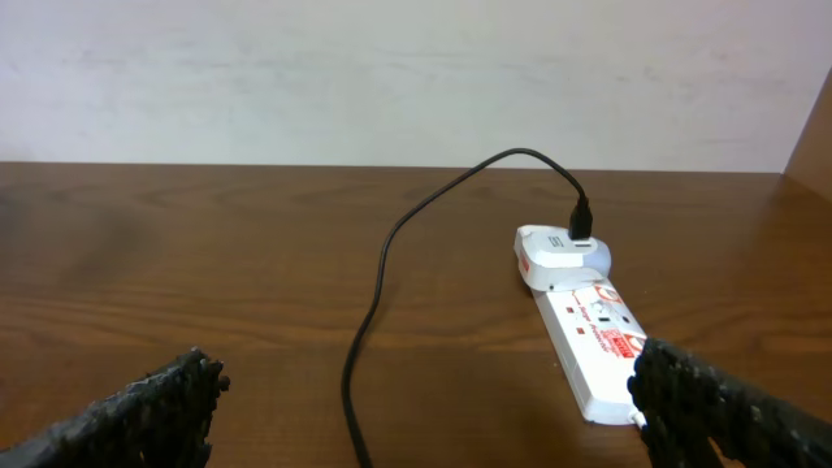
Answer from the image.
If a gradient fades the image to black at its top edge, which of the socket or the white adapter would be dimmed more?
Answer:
The white adapter.
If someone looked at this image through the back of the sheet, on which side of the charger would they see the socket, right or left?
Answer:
Left.
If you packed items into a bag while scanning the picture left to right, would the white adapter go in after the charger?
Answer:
Yes.
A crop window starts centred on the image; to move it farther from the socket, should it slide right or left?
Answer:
Left.
